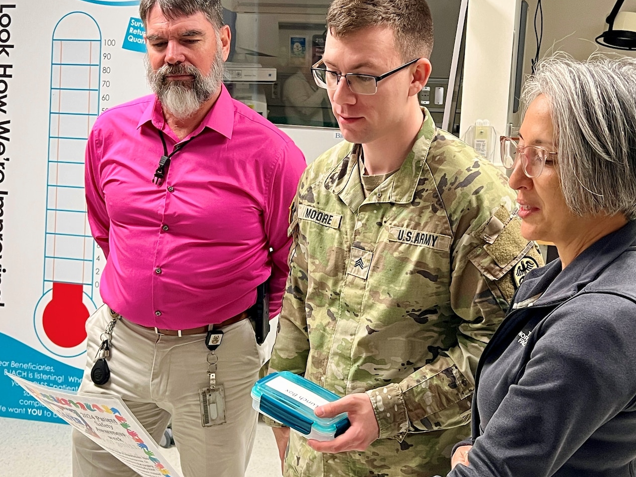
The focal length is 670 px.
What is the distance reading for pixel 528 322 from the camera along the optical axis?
0.97 m

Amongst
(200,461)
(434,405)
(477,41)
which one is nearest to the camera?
(434,405)

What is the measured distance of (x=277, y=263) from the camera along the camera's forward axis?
2068mm

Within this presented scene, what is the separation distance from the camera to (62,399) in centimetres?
145

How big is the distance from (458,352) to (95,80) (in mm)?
2503

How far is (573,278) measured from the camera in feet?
3.14

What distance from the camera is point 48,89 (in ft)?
10.7

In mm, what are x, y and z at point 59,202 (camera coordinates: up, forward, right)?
(176, 3283, -1251)

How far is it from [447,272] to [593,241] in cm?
37

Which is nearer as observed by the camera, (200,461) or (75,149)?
(200,461)

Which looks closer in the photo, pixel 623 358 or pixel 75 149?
pixel 623 358

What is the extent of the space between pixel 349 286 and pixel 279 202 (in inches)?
24.6

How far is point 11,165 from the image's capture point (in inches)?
130

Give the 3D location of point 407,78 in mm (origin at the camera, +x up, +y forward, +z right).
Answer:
(322, 1345, 179)

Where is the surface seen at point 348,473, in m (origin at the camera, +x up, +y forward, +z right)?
(-0.49, 1.40, 0.06)

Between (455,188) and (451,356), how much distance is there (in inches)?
13.1

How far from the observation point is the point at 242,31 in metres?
3.66

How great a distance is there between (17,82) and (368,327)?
2644 millimetres

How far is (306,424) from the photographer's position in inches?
45.5

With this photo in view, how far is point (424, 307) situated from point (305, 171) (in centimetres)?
47

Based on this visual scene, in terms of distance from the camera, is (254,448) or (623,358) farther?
(254,448)

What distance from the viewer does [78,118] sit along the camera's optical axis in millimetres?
3238

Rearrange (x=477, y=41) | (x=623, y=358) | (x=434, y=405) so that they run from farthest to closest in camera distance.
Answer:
(x=477, y=41), (x=434, y=405), (x=623, y=358)
